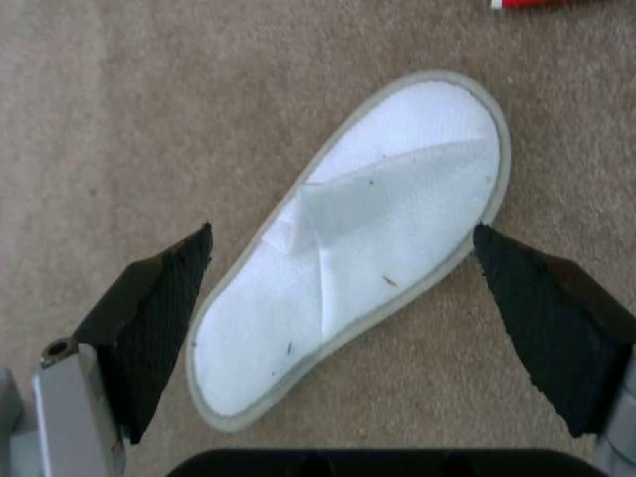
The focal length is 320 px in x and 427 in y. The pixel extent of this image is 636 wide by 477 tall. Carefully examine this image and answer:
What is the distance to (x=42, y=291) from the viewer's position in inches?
13.37

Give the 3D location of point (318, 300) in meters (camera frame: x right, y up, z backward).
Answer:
(0.001, -0.036, -0.229)

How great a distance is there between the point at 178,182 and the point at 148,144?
1.96 inches

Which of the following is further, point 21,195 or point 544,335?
point 21,195

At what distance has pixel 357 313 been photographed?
22.1cm

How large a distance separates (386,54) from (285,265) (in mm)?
138

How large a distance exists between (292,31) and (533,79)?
0.178 metres

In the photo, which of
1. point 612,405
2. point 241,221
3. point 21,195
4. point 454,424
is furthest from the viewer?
point 21,195

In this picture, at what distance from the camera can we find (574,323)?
79mm

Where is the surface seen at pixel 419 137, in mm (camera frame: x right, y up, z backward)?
(69, 48, -220)

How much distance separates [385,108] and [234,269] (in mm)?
145

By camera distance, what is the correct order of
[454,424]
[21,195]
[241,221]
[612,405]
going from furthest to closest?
[21,195], [241,221], [454,424], [612,405]

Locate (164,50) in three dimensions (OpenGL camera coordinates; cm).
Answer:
(-14.6, 12.9, -30.9)

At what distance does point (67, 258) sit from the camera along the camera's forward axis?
33.4cm

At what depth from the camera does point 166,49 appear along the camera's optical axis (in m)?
0.308

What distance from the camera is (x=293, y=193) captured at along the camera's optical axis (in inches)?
9.57

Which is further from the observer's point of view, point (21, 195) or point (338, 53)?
point (21, 195)

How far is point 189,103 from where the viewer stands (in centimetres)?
29.2

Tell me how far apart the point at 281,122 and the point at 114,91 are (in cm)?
19.8

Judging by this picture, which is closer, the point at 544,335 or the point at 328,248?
the point at 544,335

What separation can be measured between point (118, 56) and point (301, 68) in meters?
0.206

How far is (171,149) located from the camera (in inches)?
11.61

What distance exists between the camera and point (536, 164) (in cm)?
19.9
